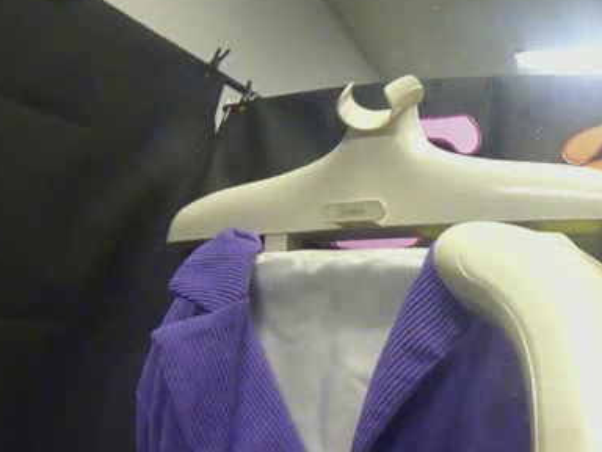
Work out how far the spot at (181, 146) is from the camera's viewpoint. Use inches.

Around 46.5 inches.

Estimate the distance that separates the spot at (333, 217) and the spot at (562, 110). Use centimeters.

The distance is about 77.1 centimeters.

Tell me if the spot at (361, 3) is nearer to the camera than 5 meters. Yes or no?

yes

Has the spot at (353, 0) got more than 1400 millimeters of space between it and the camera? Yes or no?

yes

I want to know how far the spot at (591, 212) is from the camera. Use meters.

The camera is 0.291 meters from the spot at (591, 212).

